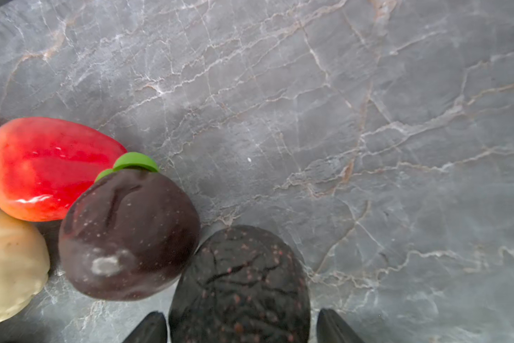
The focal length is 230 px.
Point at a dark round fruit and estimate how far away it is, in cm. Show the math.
Position in the image: (240, 309)
Endpoints: (170, 312), (310, 312)
Span in the image = 310 − 170 = 140 px
True span ≈ 5.1 cm
Distance from the camera = focal length × true span ÷ span in the image = 230 × 5.1 ÷ 140 = 8.4 cm
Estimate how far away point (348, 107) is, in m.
0.123
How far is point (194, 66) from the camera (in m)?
0.151
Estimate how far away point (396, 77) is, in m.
0.117
